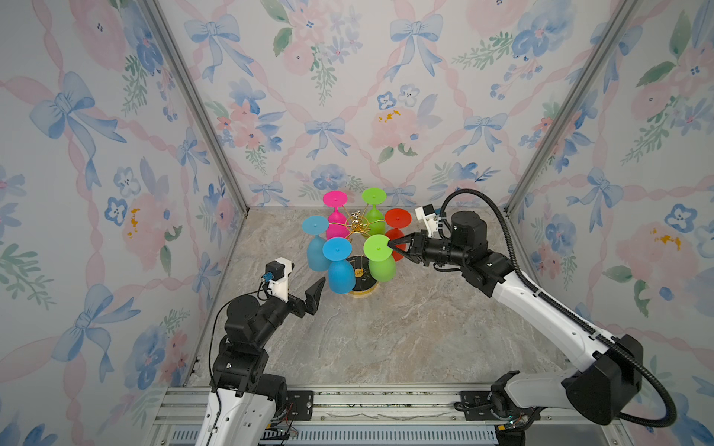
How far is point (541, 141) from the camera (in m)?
1.01
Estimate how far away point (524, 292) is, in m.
0.50
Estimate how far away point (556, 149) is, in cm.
98.7
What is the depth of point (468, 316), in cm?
92.5
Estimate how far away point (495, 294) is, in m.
0.54
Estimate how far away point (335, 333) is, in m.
0.89
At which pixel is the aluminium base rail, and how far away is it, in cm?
(401, 414), 75.1 cm
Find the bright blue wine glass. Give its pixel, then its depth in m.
(341, 274), 0.774 m
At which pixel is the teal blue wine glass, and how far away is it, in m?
(315, 225), 0.772 m
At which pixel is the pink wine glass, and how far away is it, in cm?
(338, 226), 77.6 cm
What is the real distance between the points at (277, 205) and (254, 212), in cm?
10.4
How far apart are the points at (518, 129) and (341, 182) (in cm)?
68.3
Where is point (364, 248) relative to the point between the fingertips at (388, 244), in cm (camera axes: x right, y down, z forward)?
-6.3, 1.2, 0.6
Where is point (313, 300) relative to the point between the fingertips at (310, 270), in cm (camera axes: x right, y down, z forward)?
2.1, 5.5, -8.1
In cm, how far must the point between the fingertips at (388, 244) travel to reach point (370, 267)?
12.6
